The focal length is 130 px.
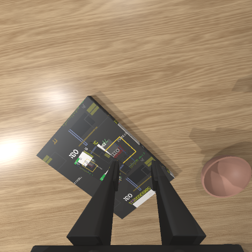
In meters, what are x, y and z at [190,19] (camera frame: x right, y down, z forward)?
(0.089, -0.145, 0.183)

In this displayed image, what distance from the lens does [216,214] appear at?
26.1cm

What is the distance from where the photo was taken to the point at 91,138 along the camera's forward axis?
219 mm

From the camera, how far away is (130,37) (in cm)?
19.3

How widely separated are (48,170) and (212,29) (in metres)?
0.353

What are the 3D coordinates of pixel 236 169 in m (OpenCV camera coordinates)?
(0.198, 0.079, 0.222)

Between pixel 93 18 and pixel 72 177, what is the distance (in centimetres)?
25.0

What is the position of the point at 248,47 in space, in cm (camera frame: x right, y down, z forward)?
(17.7, -11.2, 18.6)

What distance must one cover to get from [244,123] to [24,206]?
45.2 cm

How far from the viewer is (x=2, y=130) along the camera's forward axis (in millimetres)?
239

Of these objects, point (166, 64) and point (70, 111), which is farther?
point (70, 111)

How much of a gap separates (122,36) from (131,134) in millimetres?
146

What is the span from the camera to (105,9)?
0.613 feet

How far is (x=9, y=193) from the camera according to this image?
273mm

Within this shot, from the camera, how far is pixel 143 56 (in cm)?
19.7

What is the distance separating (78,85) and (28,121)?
10.9cm

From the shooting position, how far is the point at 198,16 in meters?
0.182

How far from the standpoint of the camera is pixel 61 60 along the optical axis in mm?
206

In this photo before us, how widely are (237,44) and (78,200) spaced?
38.2 cm
